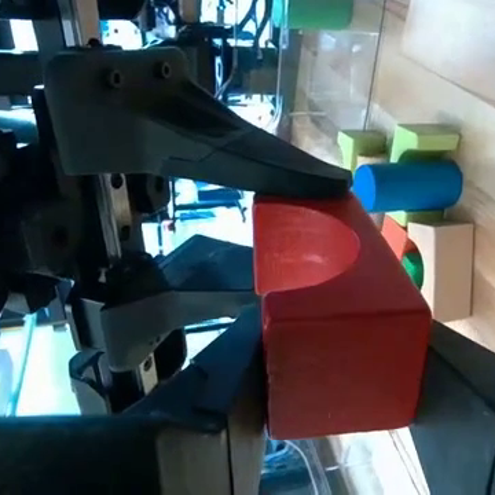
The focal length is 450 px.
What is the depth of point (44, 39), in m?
0.132
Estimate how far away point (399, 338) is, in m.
0.079
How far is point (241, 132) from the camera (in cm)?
13.3
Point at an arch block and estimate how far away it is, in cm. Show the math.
Position in the image: (325, 385)
Opposite edges: (263, 319), (426, 304)
Size in pixels = √((426 - 263)² + (319 - 304)²) = 164 px
Actual size ≈ 2.9 cm
Depth = focal length × actual size / size in pixels = 450 × 2.9 / 164 = 8.0 cm
